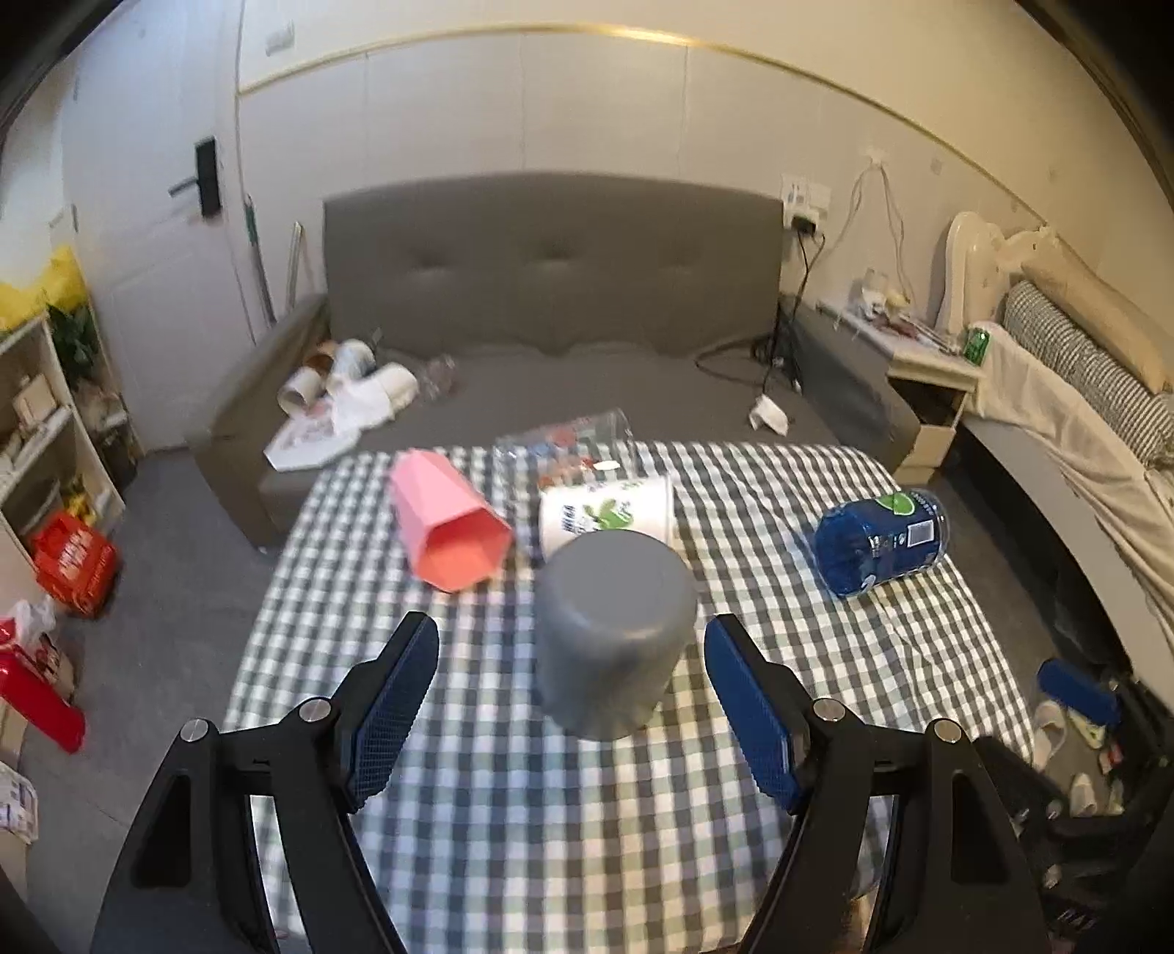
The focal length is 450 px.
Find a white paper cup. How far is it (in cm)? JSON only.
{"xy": [621, 505], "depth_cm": 27.4}
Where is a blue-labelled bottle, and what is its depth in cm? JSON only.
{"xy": [870, 541], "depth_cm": 25.3}
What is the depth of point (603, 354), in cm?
105.3
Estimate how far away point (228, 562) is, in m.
0.933
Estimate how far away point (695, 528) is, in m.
0.345
